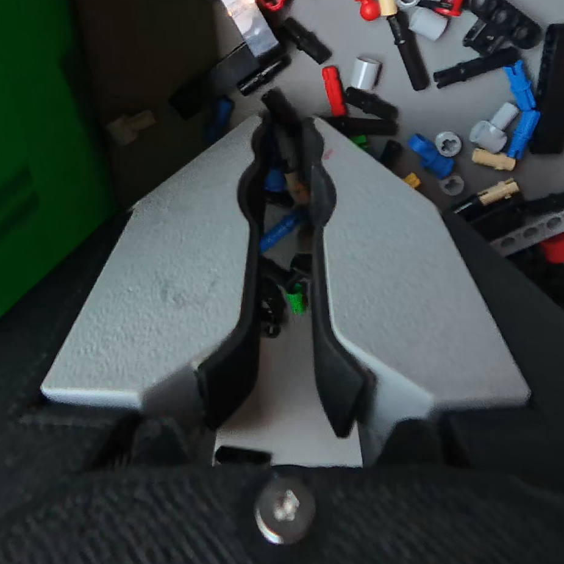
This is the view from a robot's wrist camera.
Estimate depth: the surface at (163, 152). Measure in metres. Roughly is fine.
Around 0.16 metres.

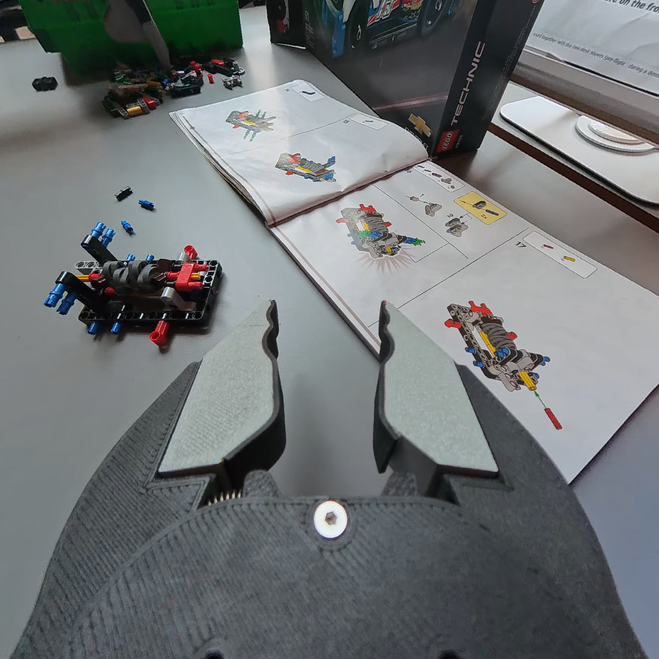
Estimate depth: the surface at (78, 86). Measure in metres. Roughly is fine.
Around 0.40 metres.

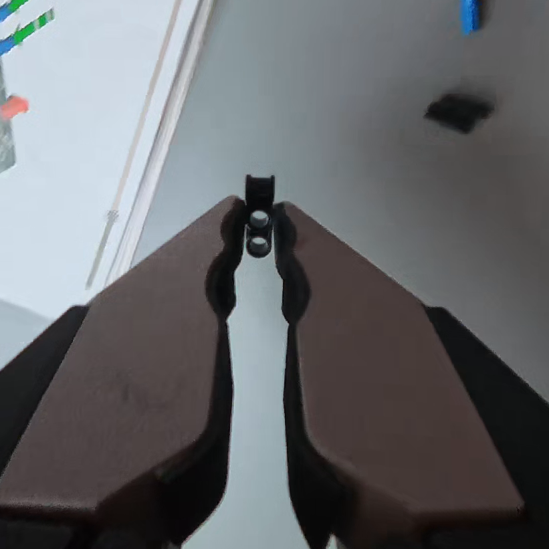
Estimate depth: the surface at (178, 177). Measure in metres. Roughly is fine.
Around 0.20 metres.

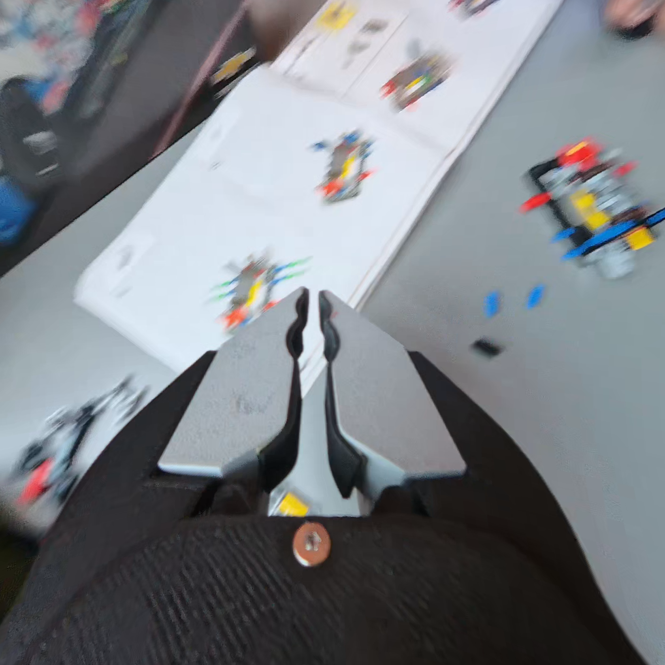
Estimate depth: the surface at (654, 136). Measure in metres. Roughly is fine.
Around 0.27 metres.

